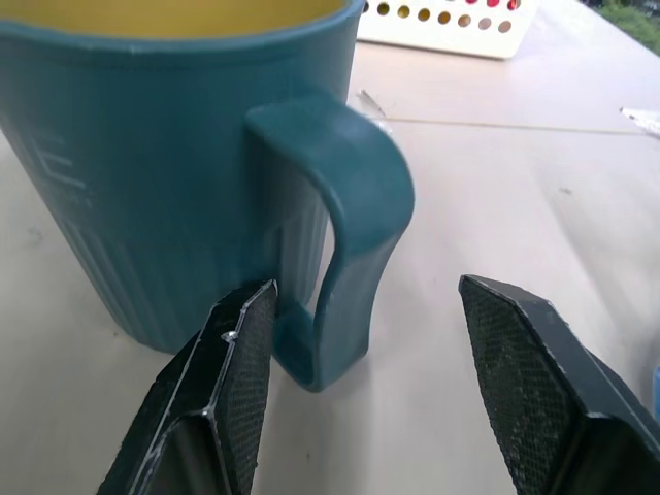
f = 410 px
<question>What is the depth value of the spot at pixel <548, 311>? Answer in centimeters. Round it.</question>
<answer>7 centimetres</answer>
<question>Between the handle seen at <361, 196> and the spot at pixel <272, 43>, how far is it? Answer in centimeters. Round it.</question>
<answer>3 centimetres</answer>
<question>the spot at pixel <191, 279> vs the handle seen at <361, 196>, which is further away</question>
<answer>the spot at pixel <191, 279></answer>
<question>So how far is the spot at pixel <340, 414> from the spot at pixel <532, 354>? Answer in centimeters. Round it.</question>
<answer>6 centimetres</answer>
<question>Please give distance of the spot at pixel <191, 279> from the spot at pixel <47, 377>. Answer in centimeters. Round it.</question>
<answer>6 centimetres</answer>
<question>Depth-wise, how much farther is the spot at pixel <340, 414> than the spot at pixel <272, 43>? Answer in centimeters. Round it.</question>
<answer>5 centimetres</answer>
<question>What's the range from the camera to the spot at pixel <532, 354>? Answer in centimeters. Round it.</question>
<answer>7 centimetres</answer>
